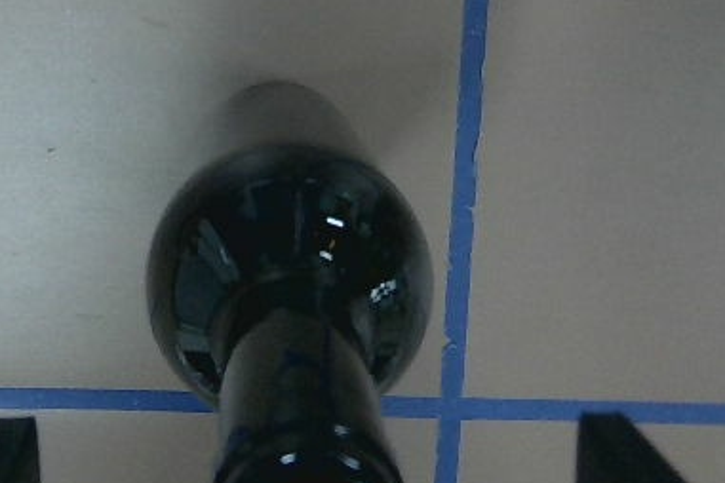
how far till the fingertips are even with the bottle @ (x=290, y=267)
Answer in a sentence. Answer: The forward offset of the bottle @ (x=290, y=267) from the gripper's fingertips along the approach axis is 3.7 centimetres.
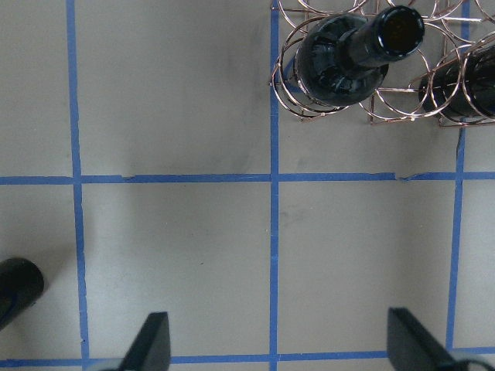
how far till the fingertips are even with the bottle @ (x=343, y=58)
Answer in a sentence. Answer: The forward offset of the bottle @ (x=343, y=58) from the gripper's fingertips along the approach axis is 9.5 centimetres.
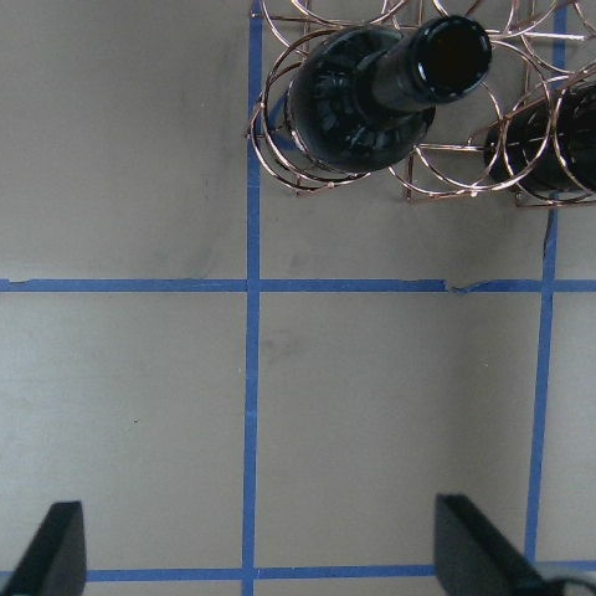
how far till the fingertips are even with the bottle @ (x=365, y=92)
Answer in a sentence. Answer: The forward offset of the bottle @ (x=365, y=92) from the gripper's fingertips along the approach axis is 9.4 centimetres.
